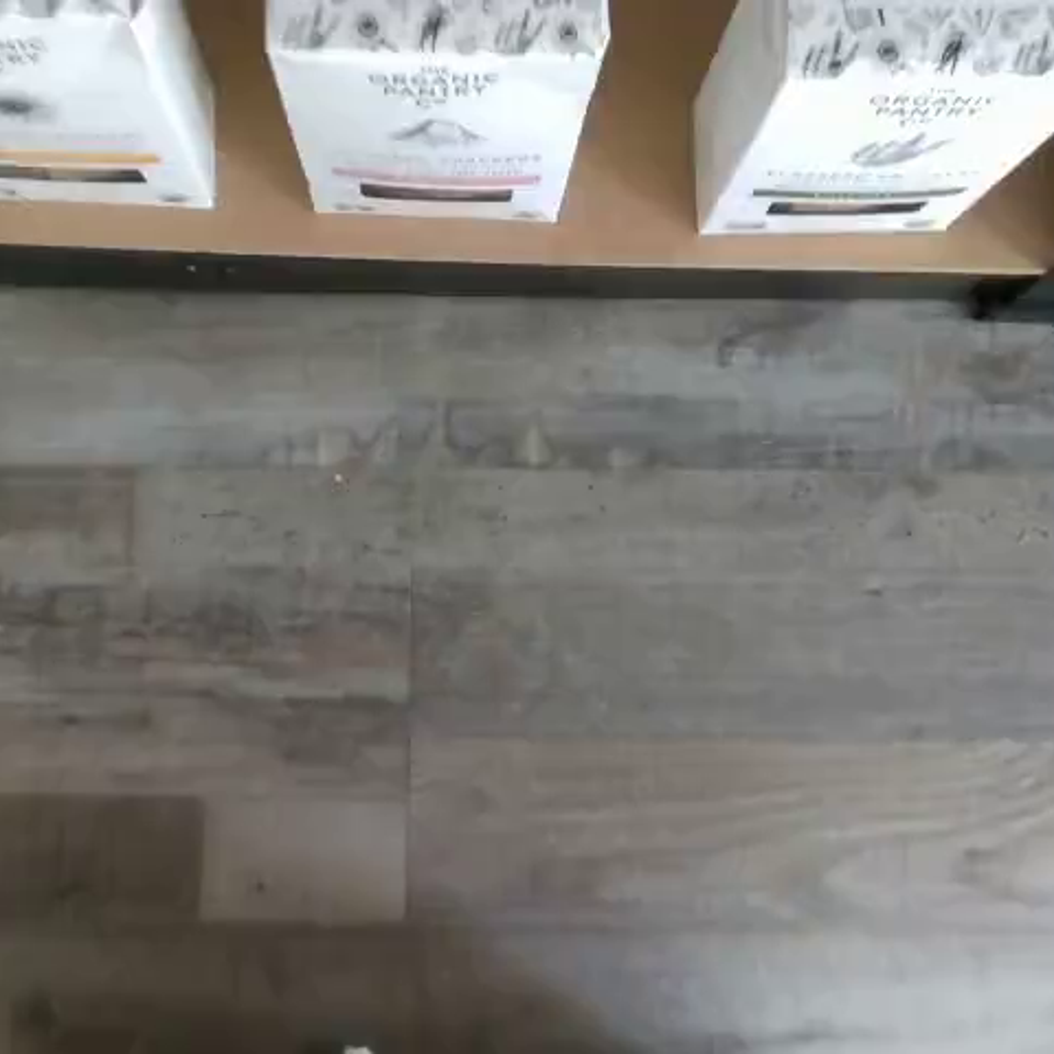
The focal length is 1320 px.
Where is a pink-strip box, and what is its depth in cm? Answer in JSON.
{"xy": [433, 99], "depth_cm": 50.9}
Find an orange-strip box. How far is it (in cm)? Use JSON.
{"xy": [9, 99], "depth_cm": 53.5}
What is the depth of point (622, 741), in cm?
69.7
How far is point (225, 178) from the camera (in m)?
0.652
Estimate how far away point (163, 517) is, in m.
0.707
